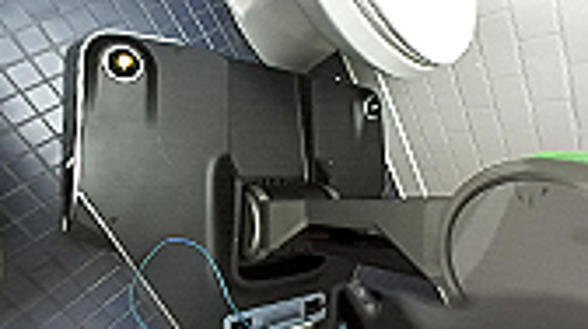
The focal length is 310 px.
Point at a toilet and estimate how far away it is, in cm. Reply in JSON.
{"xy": [407, 36], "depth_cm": 54.4}
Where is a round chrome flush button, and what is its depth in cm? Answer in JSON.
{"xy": [124, 64], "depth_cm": 46.3}
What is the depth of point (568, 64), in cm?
65.8
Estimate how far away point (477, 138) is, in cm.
91.5
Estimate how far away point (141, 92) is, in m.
0.480
